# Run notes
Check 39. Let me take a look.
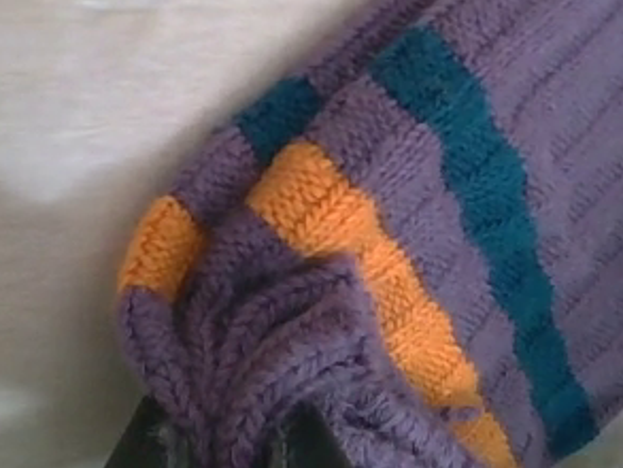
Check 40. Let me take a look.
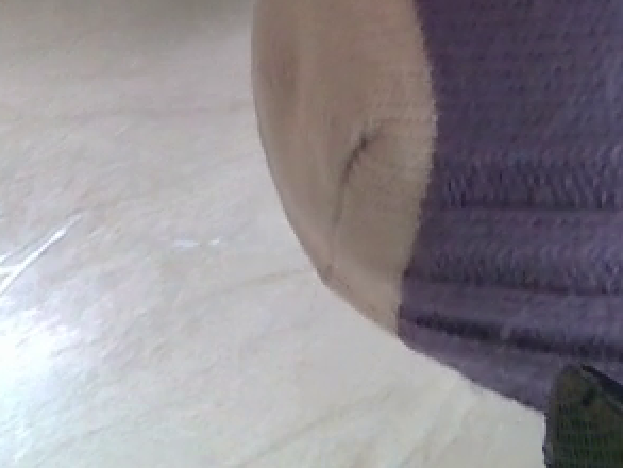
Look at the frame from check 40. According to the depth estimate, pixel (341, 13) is 9.8 cm from the camera.
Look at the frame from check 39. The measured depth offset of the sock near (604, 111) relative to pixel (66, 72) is 4.8 cm.
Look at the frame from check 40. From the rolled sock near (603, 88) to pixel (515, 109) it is 0.9 cm.
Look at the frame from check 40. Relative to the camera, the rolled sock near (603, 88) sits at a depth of 9.2 cm.
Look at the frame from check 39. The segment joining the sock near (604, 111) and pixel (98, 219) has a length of 7.8 cm.
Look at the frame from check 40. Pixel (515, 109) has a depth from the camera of 9.5 cm.
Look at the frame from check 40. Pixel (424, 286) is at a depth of 10.8 cm.
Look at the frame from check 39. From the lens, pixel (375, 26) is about 9.8 cm away.
